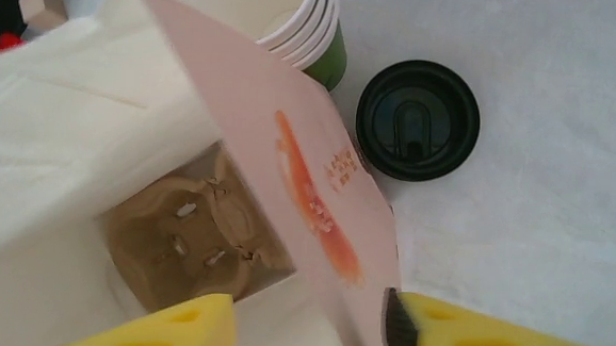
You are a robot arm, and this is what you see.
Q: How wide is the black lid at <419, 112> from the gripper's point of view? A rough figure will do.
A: 9 cm.
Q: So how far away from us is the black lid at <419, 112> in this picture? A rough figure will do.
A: 31 cm.
